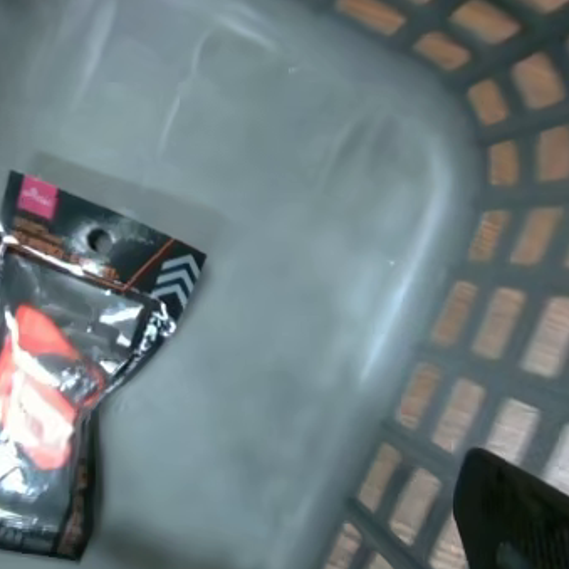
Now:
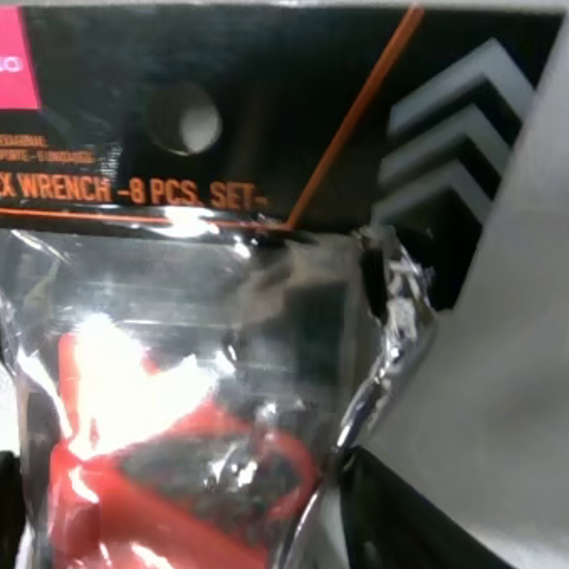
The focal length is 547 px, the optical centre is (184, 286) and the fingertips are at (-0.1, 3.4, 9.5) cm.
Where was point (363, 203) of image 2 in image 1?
[149, 288]
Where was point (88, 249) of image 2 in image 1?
[42, 273]
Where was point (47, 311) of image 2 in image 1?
[18, 292]
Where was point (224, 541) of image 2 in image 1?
[62, 399]
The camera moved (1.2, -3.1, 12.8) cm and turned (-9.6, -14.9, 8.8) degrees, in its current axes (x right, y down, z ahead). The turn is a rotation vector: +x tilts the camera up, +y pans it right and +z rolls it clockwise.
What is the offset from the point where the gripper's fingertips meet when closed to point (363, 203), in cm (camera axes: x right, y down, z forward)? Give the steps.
In image 1: (149, 288)
Lens distortion: small
Without the rotation = (149, 288) rotated by (9.6, 14.9, -8.8) degrees = (286, 189)
Parallax in x = 286 - 363 = -77 px
Pixels from centre = 286 - 184 = 102 px
Depth = (focal length · move right - pixels from centre · move ahead) / parallax = (547 · 1.2 - 102 · 12.8) / (-77) = (656.4 - 1305.6) / (-77) = -649.2 / (-77) = 8.4 cm
Right of the camera = (x - centre x) · depth / focal length = (363 - 184) · 8.4 / 547 = 2.7 cm
Down from the camera = (y - centre y) · depth / focal length = (203 - 286) · 8.4 / 547 = -1.3 cm
From the fingertips = (right, down, depth) - fingertips = (2.7, -1.3, 8.4) - (-0.1, 3.4, 9.5) = (2.8, -4.7, -1.1) cm
Between the fingers? no
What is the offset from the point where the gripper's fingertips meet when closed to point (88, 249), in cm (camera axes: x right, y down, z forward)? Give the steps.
In image 1: (42, 273)
Lens distortion: small
Without the rotation = (42, 273) rotated by (9.6, 14.9, -8.8) degrees = (179, 193)
Parallax in x = 179 - 88 = 91 px
Pixels from centre = 179 - 184 = -5 px
Depth = (focal length · move right - pixels from centre · move ahead) / parallax = (547 · 1.2 - (-5) · 12.8) / 91 = (656.4 - (-64)) / 91 = 720.4 / 91 = 7.9 cm
Right of the camera = (x - centre x) · depth / focal length = (88 - 184) · 7.9 / 547 = -1.4 cm
Down from the camera = (y - centre y) · depth / focal length = (249 - 286) · 7.9 / 547 = -0.5 cm
From the fingertips = (right, down, depth) - fingertips = (-1.4, -0.5, 7.9) - (-0.1, 3.4, 9.5) = (-1.3, -3.9, -1.6) cm
Between the fingers? no
